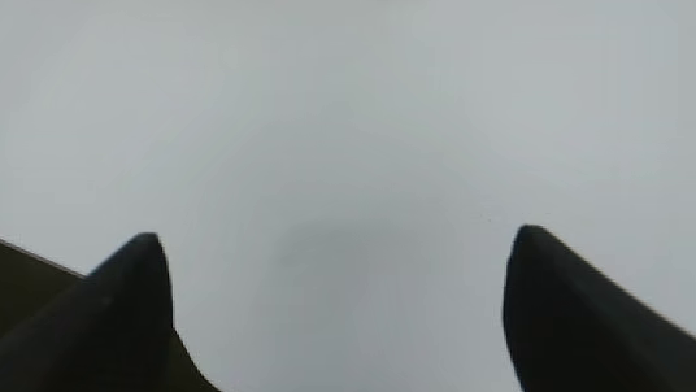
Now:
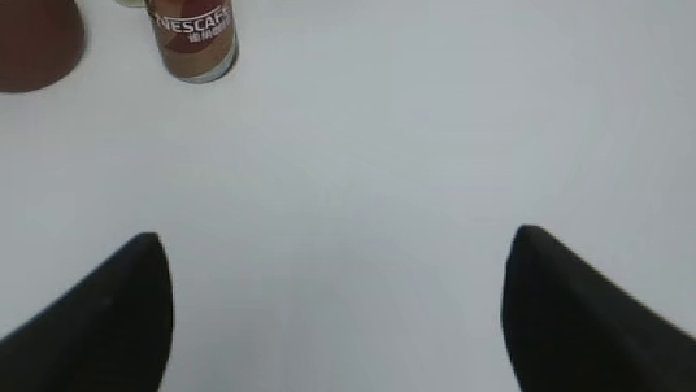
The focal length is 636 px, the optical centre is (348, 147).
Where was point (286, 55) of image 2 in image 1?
out of view
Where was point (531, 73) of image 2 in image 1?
out of view
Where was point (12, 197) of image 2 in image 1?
[184, 58]
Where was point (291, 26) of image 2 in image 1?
out of view
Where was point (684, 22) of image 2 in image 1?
out of view
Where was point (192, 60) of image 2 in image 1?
out of view
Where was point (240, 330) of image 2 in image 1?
[363, 257]
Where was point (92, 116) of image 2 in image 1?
out of view
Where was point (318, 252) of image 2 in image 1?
[461, 205]
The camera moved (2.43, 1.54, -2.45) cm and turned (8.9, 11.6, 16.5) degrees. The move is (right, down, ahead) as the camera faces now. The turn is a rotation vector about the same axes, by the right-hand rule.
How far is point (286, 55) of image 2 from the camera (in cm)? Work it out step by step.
In image 1: out of view, so can't triangulate
Estimated depth ≈ 47.9 cm
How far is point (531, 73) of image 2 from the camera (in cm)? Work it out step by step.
In image 1: out of view, so can't triangulate
Estimated depth ≈ 47.1 cm
